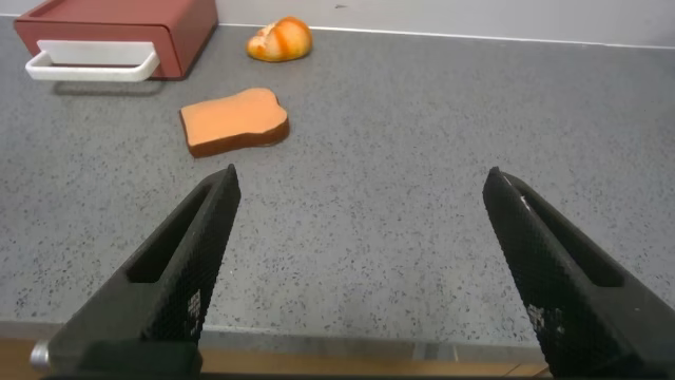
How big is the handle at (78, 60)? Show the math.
Actual span: about 15.5 cm
Opposite edges: (30, 60), (158, 62)
Apparent span = sqrt((158 - 30)^2 + (62 - 60)^2) = 128 px
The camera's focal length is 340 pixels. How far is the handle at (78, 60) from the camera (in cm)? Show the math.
Depth = focal length * actual span / apparent span = 340 * 15.5 / 128 = 41.2 cm
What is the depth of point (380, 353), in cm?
25.7
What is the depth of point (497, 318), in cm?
26.3
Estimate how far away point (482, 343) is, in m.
0.250
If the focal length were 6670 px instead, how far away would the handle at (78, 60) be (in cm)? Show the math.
Depth = focal length * actual span / apparent span = 6670 * 15.5 / 128 = 807.7 cm
